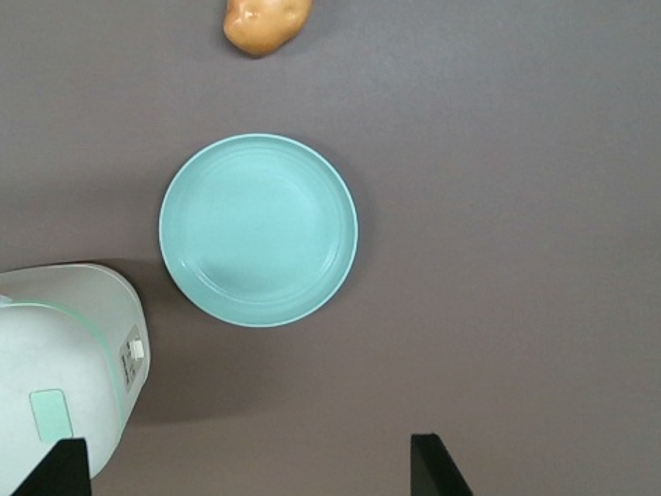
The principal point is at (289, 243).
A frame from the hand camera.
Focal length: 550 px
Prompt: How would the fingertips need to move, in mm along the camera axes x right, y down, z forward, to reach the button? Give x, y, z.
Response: (-177, 78, 260)

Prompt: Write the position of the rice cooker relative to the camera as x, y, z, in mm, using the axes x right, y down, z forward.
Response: (-218, 101, 408)

